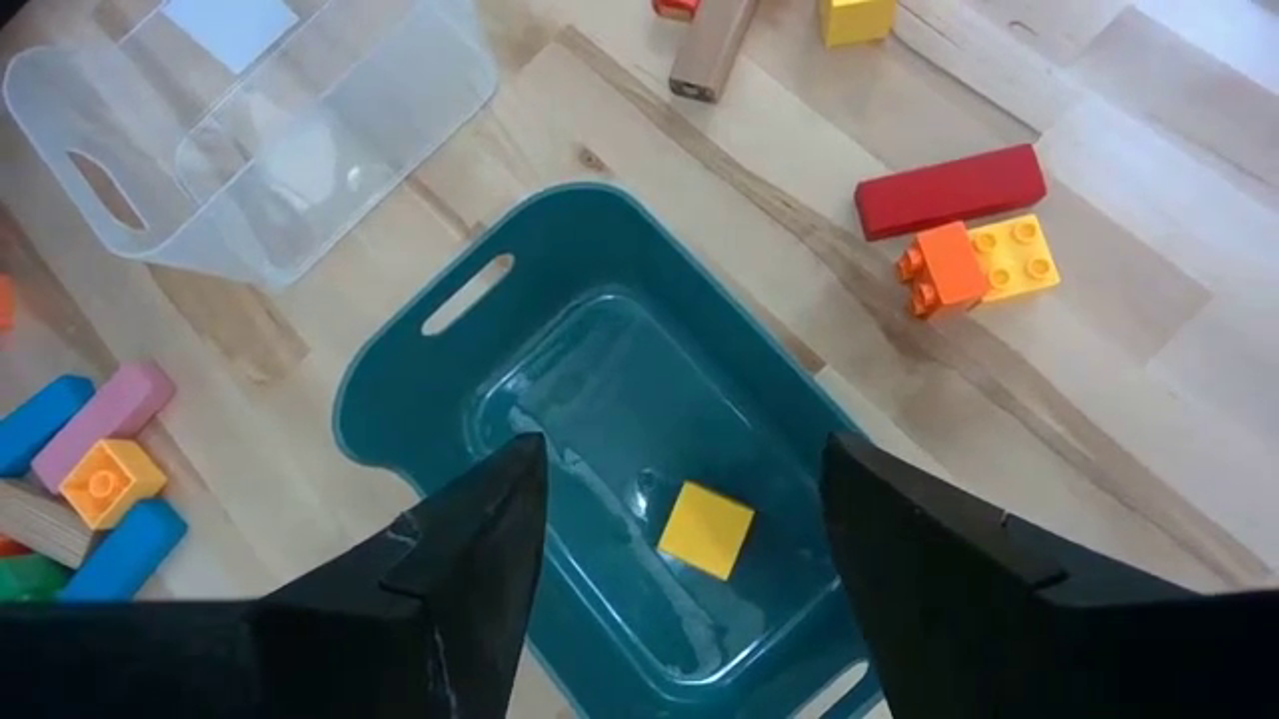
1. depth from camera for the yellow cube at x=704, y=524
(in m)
Approximately 0.257 m.
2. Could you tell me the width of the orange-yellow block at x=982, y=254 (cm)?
I'd estimate 2.9 cm.
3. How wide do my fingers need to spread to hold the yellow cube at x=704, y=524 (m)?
I'd put it at 0.030 m.
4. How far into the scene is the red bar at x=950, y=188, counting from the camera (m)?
That's 0.284 m.
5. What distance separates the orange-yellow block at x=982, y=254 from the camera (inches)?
It's 10.6 in away.
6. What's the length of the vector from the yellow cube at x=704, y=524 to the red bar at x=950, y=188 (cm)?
Somewhere around 18.1 cm.
